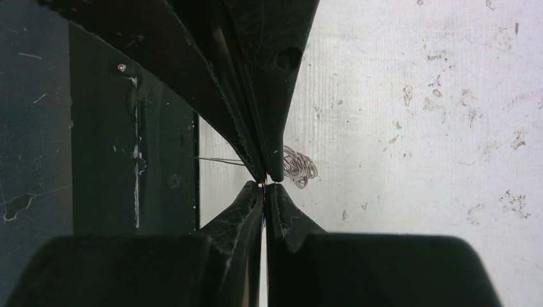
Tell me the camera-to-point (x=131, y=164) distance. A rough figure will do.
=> 30 cm
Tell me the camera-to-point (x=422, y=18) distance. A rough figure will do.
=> 30 cm
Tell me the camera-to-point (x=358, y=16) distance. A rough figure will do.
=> 30 cm
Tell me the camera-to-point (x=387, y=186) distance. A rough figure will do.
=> 30 cm
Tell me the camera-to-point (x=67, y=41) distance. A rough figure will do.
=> 29 cm
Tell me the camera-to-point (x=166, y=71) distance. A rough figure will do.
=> 8 cm
